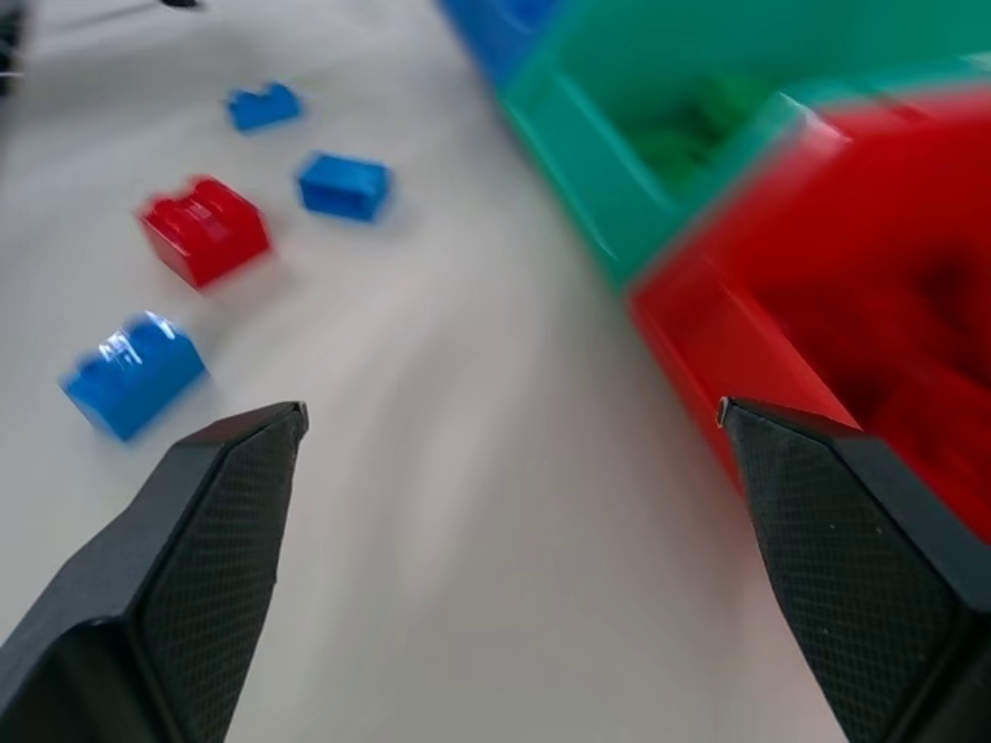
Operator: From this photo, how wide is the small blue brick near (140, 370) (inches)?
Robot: 1.3
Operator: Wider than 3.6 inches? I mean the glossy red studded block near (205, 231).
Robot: Nope
